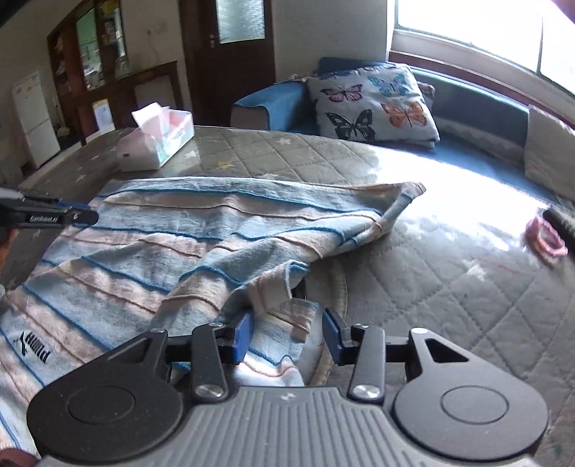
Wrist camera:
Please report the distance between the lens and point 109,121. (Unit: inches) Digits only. 130.4
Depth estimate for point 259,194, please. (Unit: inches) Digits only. 11.2
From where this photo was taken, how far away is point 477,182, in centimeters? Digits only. 31.4
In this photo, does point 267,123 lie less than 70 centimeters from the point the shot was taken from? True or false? False
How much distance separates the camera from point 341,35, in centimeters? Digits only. 129.7
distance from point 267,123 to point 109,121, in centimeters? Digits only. 394.6
